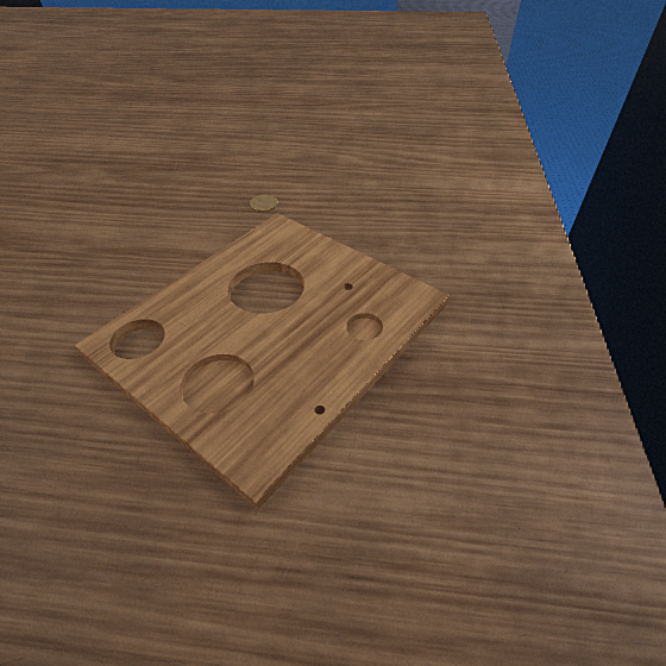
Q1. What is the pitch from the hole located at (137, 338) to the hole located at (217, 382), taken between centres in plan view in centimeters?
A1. 6.8

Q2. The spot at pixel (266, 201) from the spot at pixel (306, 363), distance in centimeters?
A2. 19.6

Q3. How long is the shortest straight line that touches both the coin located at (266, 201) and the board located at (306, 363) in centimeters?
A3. 1.9

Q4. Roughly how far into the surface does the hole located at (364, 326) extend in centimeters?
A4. 0.5

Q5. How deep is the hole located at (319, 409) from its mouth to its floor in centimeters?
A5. 0.6

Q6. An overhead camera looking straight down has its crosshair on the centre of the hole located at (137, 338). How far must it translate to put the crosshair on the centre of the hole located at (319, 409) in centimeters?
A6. 13.1

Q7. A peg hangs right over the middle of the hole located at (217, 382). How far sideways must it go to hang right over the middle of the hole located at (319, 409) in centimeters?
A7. 6.4

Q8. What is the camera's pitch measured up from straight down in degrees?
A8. 43

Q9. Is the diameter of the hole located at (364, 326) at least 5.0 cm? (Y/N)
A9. N

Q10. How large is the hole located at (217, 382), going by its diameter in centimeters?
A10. 4.3

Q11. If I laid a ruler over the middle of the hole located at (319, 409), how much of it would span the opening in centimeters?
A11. 0.6

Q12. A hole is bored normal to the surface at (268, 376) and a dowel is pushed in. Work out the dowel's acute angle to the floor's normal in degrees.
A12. 0

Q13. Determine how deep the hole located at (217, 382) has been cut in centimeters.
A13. 0.6

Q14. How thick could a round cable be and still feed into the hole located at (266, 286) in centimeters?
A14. 5.4

